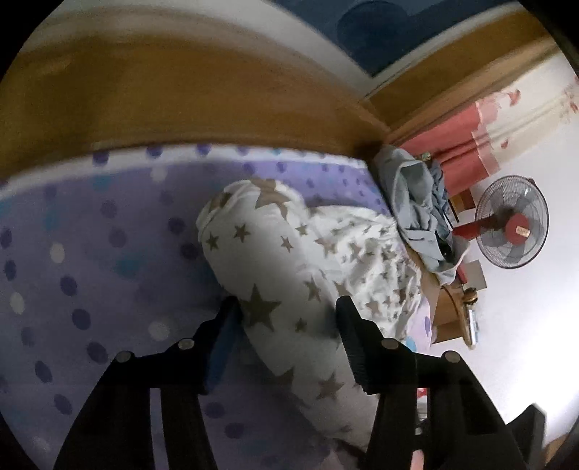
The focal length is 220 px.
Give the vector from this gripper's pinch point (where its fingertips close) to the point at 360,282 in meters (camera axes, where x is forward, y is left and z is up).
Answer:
(0.093, -0.077, -0.006)

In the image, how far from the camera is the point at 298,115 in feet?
0.772

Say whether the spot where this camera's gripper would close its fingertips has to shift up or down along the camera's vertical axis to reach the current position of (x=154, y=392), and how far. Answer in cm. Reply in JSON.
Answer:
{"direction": "down", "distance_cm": 5.0}

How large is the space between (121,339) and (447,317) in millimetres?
1153

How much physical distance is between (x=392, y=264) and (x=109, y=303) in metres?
0.302

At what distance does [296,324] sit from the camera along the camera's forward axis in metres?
0.109

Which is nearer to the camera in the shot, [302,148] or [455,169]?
[302,148]

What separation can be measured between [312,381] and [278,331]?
0.035 meters

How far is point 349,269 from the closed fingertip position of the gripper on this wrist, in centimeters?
11.2

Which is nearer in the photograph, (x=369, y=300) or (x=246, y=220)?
(x=246, y=220)

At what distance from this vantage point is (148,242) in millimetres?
117

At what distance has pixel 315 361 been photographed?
0.106m

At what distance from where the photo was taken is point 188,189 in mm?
147

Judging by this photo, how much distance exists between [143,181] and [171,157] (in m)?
0.031

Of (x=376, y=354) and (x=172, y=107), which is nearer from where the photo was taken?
(x=376, y=354)

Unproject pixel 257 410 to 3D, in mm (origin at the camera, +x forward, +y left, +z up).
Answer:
(114, 20, -108)

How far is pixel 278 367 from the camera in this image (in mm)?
109

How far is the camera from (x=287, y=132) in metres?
0.259

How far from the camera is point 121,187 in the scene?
0.113 metres

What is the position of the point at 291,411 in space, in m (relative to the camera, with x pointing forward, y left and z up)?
(0.127, -0.002, -0.121)

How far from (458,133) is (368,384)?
30.90 inches

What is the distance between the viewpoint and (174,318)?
0.109 metres

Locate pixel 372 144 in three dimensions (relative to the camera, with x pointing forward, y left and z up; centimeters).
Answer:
(44.8, -19.4, 22.9)

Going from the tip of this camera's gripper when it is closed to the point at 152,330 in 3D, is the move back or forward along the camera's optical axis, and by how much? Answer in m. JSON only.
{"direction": "back", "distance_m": 0.033}

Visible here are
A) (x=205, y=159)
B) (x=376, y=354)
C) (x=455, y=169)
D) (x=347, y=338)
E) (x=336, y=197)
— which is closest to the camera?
(x=376, y=354)

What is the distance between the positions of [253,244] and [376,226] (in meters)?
0.221

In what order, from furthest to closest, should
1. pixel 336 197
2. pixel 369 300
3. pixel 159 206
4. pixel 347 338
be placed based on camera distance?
pixel 336 197 → pixel 369 300 → pixel 159 206 → pixel 347 338
